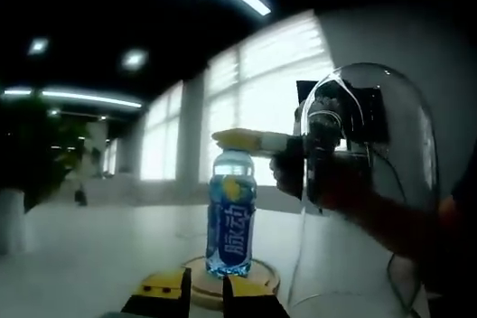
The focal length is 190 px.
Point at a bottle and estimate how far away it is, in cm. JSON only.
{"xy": [231, 184], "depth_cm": 24.9}
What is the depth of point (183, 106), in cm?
290.2
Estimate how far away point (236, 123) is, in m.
2.05
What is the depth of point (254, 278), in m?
0.26
